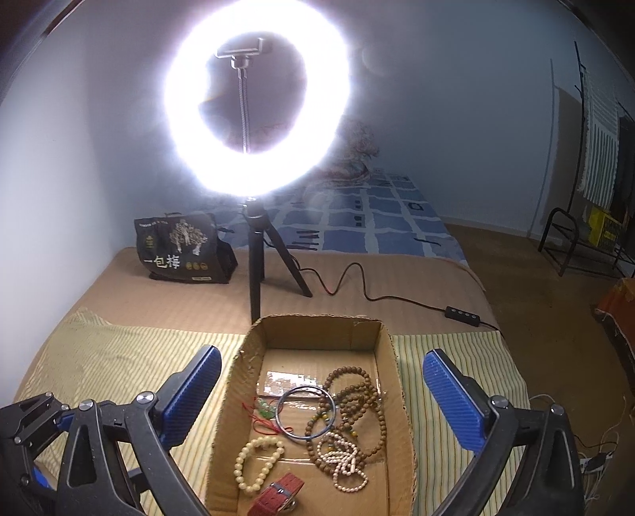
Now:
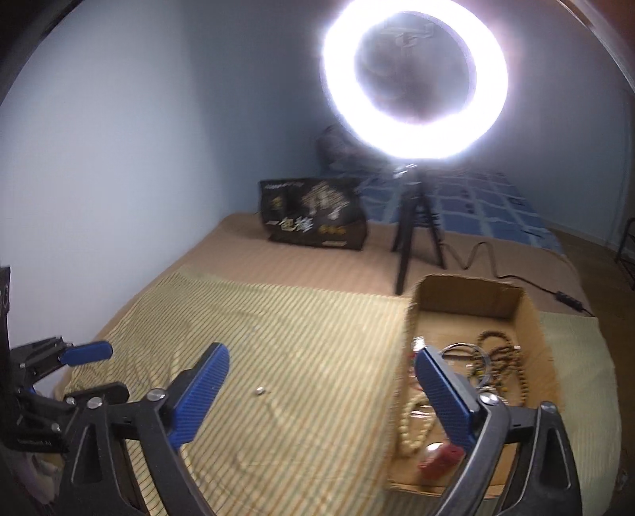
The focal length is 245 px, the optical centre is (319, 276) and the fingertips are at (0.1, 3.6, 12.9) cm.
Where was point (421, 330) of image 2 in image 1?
[268, 370]
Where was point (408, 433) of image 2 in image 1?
[243, 477]
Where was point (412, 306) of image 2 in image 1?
[239, 354]
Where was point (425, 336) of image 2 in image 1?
[271, 377]
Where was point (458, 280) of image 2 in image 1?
[301, 318]
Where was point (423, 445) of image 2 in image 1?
[261, 487]
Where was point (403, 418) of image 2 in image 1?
[237, 462]
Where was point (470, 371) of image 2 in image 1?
[316, 414]
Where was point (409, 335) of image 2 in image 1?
[245, 380]
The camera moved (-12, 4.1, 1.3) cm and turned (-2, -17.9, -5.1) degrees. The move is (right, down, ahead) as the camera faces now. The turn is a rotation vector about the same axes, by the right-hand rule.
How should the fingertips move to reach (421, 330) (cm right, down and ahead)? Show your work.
In image 1: (268, 370)
Lens distortion: too large to triangulate
Estimated depth ≈ 30.3 cm
Right of the camera ≈ 13.7 cm
Down from the camera ≈ 7.3 cm
Offset = (right, down, depth) - fingertips = (13.7, 7.3, 30.3) - (0.1, 3.6, 12.9) = (13.6, 3.7, 17.4) cm
Between the fingers? no
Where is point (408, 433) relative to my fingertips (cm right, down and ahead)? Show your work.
In image 1: (243, 477)
Lens distortion: too large to triangulate
Estimated depth ≈ 19.9 cm
Right of the camera ≈ 9.1 cm
Down from the camera ≈ 16.0 cm
Offset = (right, down, depth) - fingertips = (9.1, 16.0, 19.9) - (0.1, 3.6, 12.9) = (9.0, 12.4, 7.0) cm
Between the fingers? no
